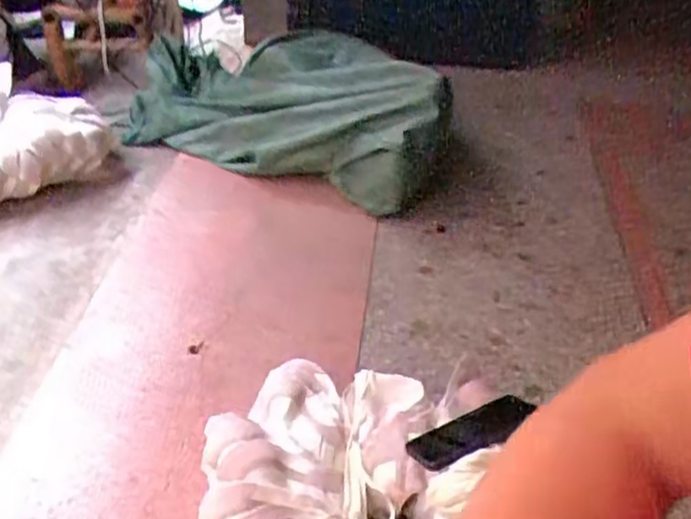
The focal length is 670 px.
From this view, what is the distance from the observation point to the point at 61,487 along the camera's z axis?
96.6 cm

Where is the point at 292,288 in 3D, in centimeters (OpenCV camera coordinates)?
(-11.3, 6.2, 142.4)

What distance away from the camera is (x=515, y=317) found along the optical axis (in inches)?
52.27

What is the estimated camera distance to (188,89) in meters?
1.879

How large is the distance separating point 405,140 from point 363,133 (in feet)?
0.309

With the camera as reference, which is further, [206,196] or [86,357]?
[206,196]

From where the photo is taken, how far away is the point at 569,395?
334mm

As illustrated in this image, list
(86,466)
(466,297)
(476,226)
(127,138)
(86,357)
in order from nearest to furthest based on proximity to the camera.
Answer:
(86,466)
(86,357)
(466,297)
(476,226)
(127,138)

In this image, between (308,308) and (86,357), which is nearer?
(86,357)

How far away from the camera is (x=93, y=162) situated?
157.8 cm

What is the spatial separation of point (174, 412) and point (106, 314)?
0.292m

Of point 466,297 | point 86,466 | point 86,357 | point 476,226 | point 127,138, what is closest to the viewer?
point 86,466

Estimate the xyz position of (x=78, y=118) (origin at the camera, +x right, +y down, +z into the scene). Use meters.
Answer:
(-0.618, -0.326, 1.544)

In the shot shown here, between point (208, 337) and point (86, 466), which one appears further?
point (208, 337)

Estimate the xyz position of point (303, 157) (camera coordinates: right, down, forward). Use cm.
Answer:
(-10.0, -24.2, 158.5)

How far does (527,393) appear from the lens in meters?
1.167

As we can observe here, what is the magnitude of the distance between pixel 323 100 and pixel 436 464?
1168mm

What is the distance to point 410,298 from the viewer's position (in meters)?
1.328

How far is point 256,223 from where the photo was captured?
5.086 feet

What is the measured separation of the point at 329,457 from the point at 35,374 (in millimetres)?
621

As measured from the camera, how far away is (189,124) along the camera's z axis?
1.800m

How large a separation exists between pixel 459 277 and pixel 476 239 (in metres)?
0.132

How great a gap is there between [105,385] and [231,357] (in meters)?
0.219
